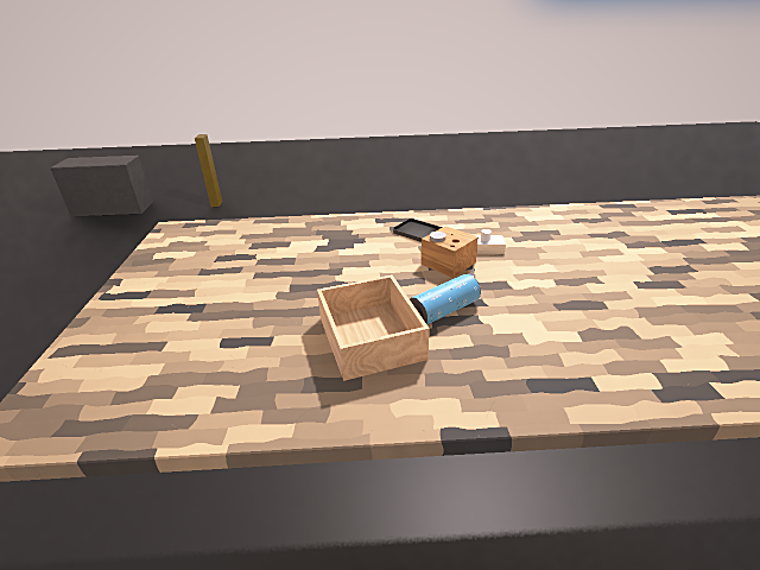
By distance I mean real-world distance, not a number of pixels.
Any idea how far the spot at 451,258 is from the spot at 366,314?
21.5 cm.

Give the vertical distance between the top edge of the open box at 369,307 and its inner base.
5.6 cm.

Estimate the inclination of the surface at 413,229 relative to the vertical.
87°.

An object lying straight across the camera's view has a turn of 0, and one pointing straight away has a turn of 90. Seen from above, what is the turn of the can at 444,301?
36°.

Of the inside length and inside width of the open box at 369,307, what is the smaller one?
12.4 cm.

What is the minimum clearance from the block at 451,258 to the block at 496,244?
3.0 cm.

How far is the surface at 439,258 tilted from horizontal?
90°.

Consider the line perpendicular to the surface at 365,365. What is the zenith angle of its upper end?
90°.

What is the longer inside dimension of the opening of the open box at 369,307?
15.3 cm.

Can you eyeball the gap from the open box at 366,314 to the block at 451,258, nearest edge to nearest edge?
14.8 cm.

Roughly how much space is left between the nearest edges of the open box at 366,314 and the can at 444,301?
0.7 cm.

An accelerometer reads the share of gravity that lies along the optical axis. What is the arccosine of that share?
58°.

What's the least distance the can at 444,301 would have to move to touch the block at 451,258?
5.7 cm.

